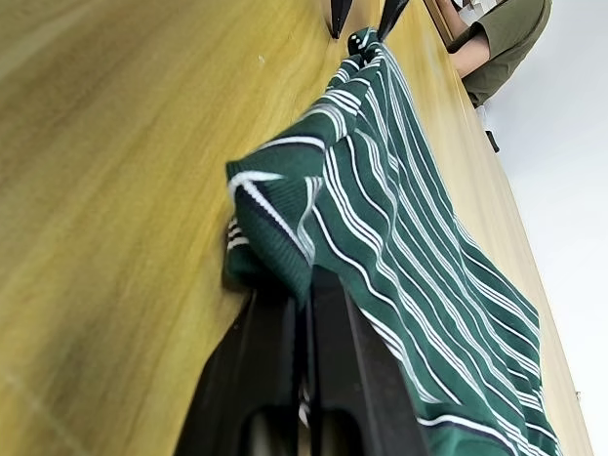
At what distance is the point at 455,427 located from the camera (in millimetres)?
130

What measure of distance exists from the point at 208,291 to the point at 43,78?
69mm

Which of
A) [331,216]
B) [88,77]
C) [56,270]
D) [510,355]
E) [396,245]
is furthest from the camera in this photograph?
[510,355]

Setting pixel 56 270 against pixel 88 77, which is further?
pixel 88 77

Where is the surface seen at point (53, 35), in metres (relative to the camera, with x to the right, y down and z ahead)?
(-0.069, -0.053, 0.082)

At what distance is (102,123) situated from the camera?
8.4 centimetres

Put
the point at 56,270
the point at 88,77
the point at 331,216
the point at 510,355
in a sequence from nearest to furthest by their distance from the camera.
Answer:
the point at 56,270, the point at 88,77, the point at 331,216, the point at 510,355

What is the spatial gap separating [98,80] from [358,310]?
0.097 m

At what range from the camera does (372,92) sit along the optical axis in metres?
0.199

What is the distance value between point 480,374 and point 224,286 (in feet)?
0.650

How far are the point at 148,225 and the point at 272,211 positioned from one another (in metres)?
0.035

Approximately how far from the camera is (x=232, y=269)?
90mm

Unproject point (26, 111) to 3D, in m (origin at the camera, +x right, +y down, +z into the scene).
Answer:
(-0.066, -0.028, 0.071)

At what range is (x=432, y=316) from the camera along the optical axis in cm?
17.9

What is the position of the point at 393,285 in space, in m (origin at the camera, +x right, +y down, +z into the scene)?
(0.046, 0.029, 0.150)

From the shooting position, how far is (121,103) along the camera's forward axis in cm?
9.0

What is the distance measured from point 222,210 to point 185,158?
0.80 inches

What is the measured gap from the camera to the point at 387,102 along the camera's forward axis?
0.721ft

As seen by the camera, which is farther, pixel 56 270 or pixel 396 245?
pixel 396 245

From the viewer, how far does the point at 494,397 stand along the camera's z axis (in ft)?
0.655

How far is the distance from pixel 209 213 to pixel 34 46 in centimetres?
6.1

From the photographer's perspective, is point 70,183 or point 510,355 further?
point 510,355

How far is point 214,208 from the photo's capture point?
10.0 centimetres
